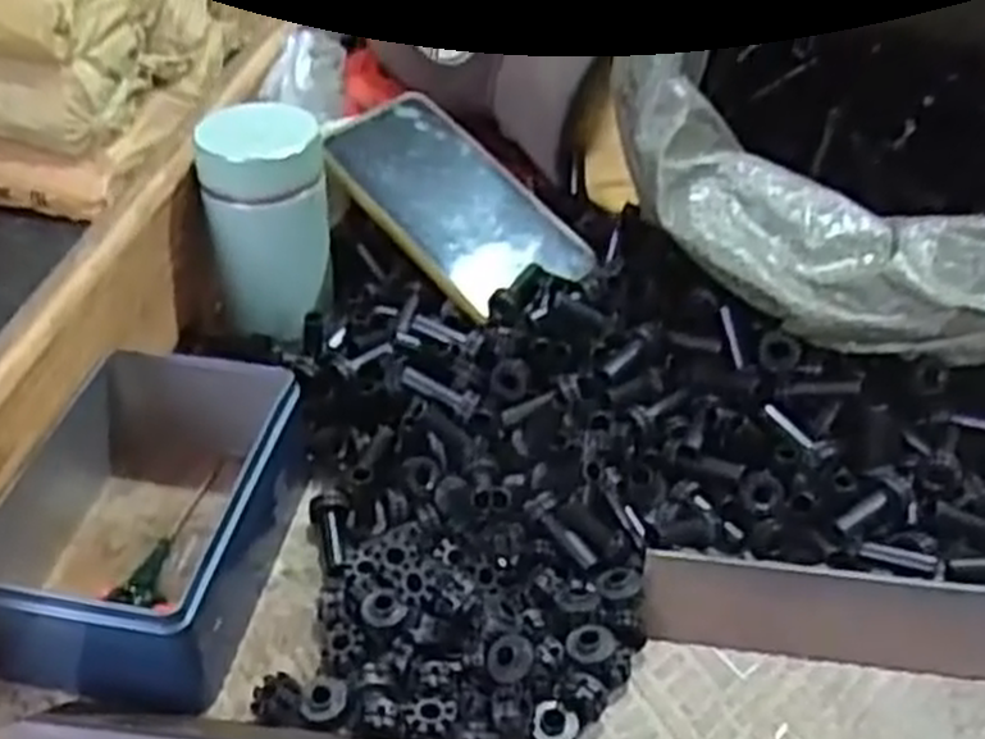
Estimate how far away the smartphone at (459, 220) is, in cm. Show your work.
Edges: (387, 101), (569, 281)
True size across the view: about 13.8 cm
Apparent size = sqrt((569 - 387)^2 + (281 - 101)^2) = 256 px
Focal length: about 1030 px
Depth = focal length * true size / apparent size = 1030 * 13.8 / 256 = 55.5 cm
